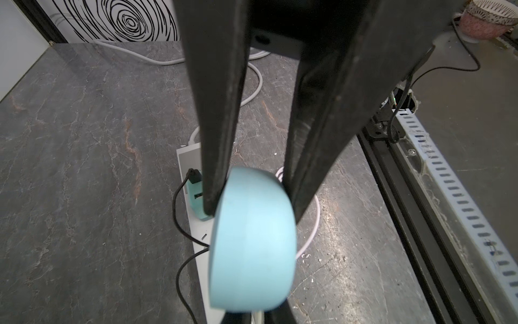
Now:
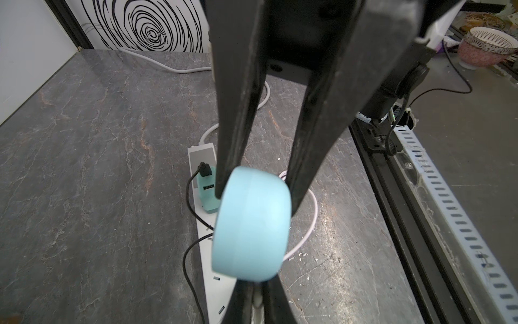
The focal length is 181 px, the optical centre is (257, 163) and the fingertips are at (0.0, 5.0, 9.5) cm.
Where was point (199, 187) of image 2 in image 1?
[190, 195]
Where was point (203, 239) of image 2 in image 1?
[198, 254]
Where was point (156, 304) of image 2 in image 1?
[154, 321]
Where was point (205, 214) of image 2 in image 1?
[199, 222]
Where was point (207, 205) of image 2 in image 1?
[200, 214]
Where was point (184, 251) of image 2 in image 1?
[180, 264]
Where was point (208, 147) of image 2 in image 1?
[197, 147]
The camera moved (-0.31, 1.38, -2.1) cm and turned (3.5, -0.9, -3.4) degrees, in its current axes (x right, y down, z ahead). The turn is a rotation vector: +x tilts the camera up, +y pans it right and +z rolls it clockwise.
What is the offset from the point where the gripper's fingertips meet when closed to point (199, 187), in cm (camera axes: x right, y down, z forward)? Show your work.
Match in image 1: (190, 195)
Lens distortion: small
Without the rotation = (190, 195) rotated by (-3.5, 0.9, 3.4) degrees = (190, 202)
Parallax in y = 202 - 187 = 15 px
Pixels from centre = 202 - 163 = 39 px
Depth = (focal length × move down - pixels from centre × move ahead) / parallax = (181 × 1.38 - 39 × (-2.1)) / 15 = (249.78 - (-81.9)) / 15 = 331.68 / 15 = 22.1 cm
Right of the camera ≈ -7.0 cm
Down from the camera ≈ 2.7 cm
From the fingertips = (right, down, depth) - fingertips = (-7.0, 2.7, 22.1) - (0.0, 5.0, 9.5) = (-7.0, -2.3, 12.6) cm
Between the fingers? no
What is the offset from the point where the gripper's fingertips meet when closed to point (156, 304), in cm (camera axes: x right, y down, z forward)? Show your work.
Match in image 1: (154, 321)
Lens distortion: small
Without the rotation = (154, 321) rotated by (-3.5, 0.9, 3.4) degrees = (142, 333)
Parallax in y = 333 - 304 = 29 px
Pixels from centre = 333 - 163 = 170 px
Depth = (focal length × move down - pixels from centre × move ahead) / parallax = (181 × 1.38 - 170 × (-2.1)) / 29 = (249.78 - (-357)) / 29 = 606.78 / 29 = 20.9 cm
Right of the camera ≈ -11.6 cm
Down from the camera ≈ 15.1 cm
From the fingertips = (right, down, depth) - fingertips = (-11.6, 15.1, 20.9) - (0.0, 5.0, 9.5) = (-11.6, 10.1, 11.4) cm
Between the fingers? no
